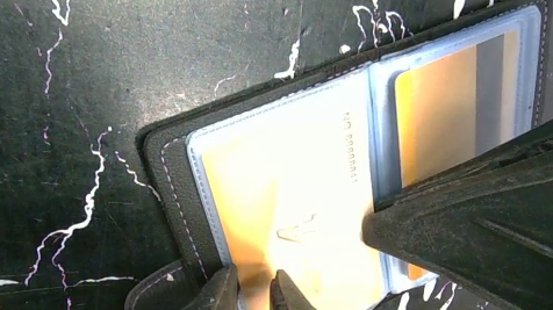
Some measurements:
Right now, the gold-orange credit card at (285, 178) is 3 centimeters from the gripper tips.
